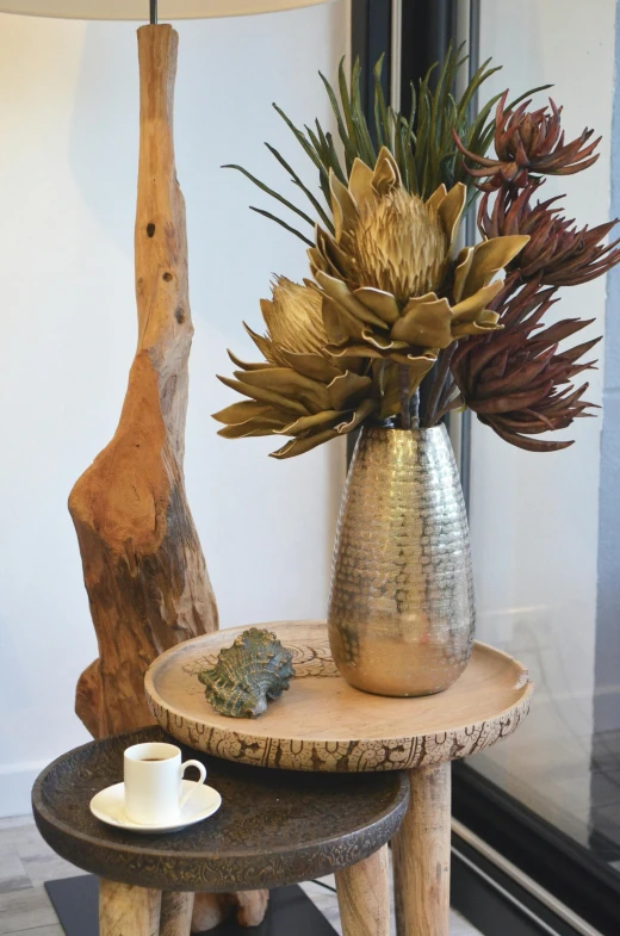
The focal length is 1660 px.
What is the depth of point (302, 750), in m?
1.50
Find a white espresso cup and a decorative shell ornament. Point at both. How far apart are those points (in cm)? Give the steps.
White espresso cup: pixel (156, 782), depth ≈ 143.2 cm
Decorative shell ornament: pixel (248, 675), depth ≈ 159.4 cm
Difference across the image ≈ 10.3 cm
Depth difference = 159.4 − 143.2 = 16.2 cm
Total distance = √(difference across the image² + depth difference²) = √(10.3² + 16.2²) = 19.2 cm
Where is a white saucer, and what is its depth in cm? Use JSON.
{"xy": [187, 817], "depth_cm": 145.5}
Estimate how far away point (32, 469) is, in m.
2.39
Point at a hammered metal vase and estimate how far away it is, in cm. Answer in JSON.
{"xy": [402, 566], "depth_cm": 157.3}
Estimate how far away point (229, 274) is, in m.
2.47
